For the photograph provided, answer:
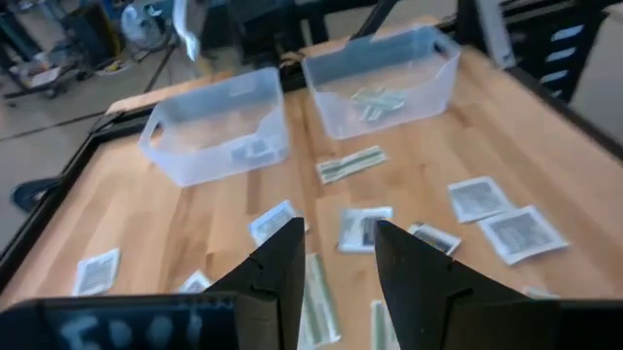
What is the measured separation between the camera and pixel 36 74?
3.509 meters

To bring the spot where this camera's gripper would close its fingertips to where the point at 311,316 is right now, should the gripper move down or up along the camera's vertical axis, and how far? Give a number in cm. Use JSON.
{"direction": "down", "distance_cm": 10.4}

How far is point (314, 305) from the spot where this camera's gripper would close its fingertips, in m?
0.202

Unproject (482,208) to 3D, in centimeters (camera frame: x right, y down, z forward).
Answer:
(17.0, 3.1, 31.7)

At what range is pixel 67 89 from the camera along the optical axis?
3.442 metres

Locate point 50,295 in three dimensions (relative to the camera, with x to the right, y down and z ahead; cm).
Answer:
(-31.0, 13.8, 36.6)

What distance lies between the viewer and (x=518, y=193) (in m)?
0.320

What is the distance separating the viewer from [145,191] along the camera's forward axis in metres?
0.470

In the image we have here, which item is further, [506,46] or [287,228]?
[506,46]

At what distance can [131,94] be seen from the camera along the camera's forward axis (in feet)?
9.576

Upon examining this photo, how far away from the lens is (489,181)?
0.339 m

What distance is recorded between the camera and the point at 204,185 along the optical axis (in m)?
0.447

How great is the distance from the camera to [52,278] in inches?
15.15

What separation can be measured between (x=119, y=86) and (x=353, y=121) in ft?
11.475

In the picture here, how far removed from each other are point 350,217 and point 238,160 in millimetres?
181

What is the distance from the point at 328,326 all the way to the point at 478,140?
28.3cm

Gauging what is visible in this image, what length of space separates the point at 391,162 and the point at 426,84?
11.3 cm

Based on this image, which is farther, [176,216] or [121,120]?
[121,120]

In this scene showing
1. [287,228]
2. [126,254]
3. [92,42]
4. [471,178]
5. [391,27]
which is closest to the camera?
[287,228]

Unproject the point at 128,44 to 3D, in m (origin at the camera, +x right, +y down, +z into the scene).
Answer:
(-2.118, -1.521, 3.552)

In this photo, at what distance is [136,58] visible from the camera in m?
3.556

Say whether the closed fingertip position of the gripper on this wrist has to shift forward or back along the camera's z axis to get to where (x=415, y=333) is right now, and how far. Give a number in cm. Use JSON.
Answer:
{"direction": "back", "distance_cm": 3.4}

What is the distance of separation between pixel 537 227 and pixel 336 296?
0.197m

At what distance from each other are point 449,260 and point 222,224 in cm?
34.4

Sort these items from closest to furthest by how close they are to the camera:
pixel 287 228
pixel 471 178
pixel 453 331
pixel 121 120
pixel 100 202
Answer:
1. pixel 453 331
2. pixel 287 228
3. pixel 471 178
4. pixel 100 202
5. pixel 121 120

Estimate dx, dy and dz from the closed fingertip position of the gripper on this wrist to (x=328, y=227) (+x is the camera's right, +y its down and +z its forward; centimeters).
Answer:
(0.6, 3.5, 23.6)

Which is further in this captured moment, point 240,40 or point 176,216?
point 240,40
